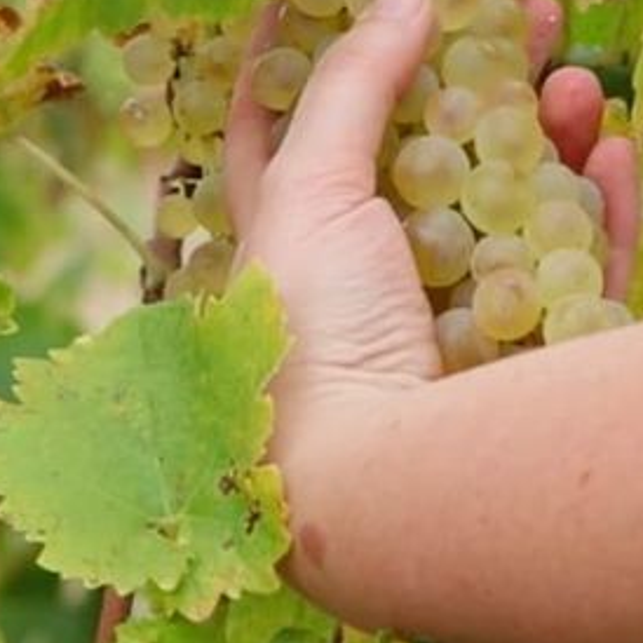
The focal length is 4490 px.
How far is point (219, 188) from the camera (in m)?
1.117
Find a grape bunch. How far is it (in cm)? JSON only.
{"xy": [442, 123], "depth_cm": 108.8}
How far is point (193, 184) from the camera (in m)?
1.142
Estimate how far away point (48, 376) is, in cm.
106.4
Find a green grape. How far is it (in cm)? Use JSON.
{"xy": [440, 245], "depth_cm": 107.4}
